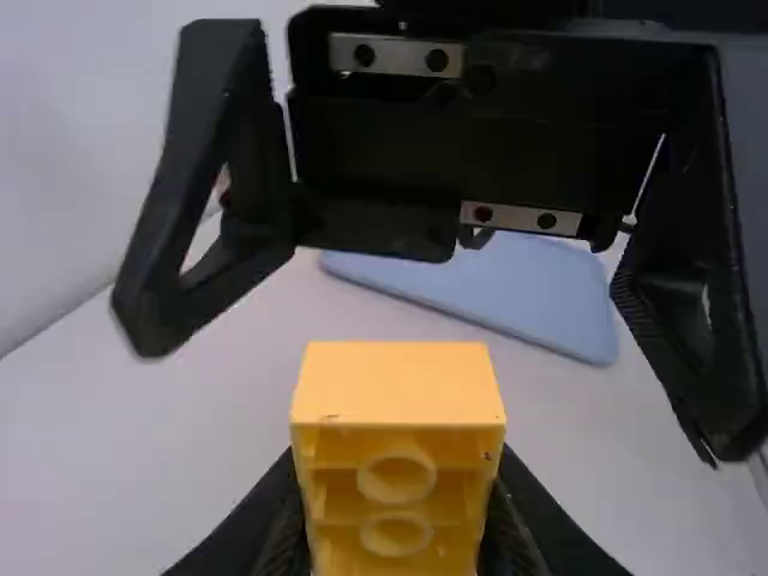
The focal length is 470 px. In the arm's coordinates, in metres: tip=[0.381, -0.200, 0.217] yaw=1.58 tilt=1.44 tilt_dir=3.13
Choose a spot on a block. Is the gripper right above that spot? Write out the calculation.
Block: pixel (399, 445)
Going straight down, the gripper lands at: (396, 462)
Offset right in the image ~ -0.003 m
Offset up in the image ~ -0.014 m, after correcting for the viewing angle (in raw pixels, the point is above the landing spot)
Image right, in the arm's axes = (cos(yaw), sin(yaw)) = (cos(1.58), sin(1.58)) = (-0.009, 1.000)
Image up, in the arm's axes = (-sin(yaw), cos(yaw)) = (-1.000, -0.009)
Move = offset right * image right + offset up * image up = -0.003 * (-0.009, 1.000) + (-0.014) * (-1.000, -0.009) = (0.014, -0.003) m
Target = tip + move = (0.381, -0.200) + (0.014, -0.003) = (0.395, -0.203) m
Length of the move = sqrt(0.014**2 + (-0.003)**2) = 0.014 m
Lined up (within 0.02 m)? 0.014 < 0.02, so yes
